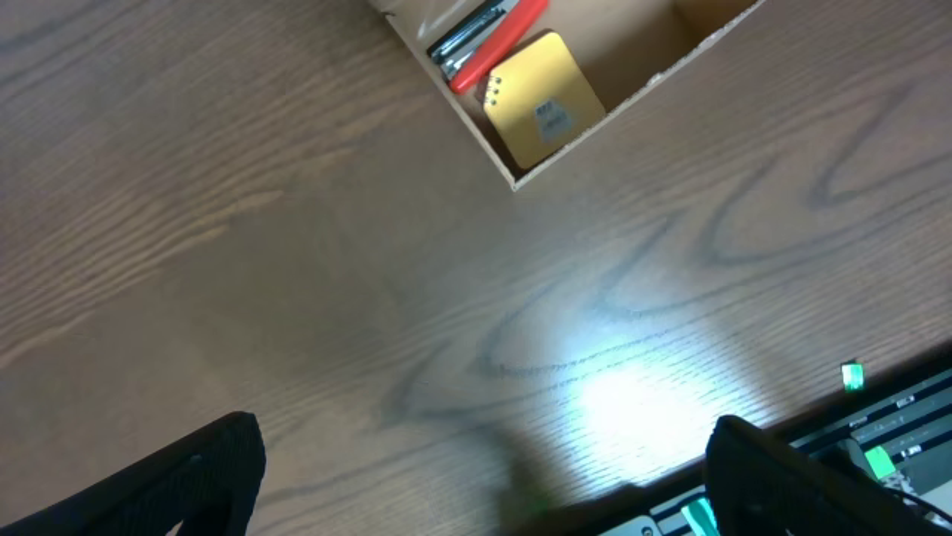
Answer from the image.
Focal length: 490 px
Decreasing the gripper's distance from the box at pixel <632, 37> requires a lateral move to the right.
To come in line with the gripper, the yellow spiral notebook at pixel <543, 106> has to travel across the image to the left.
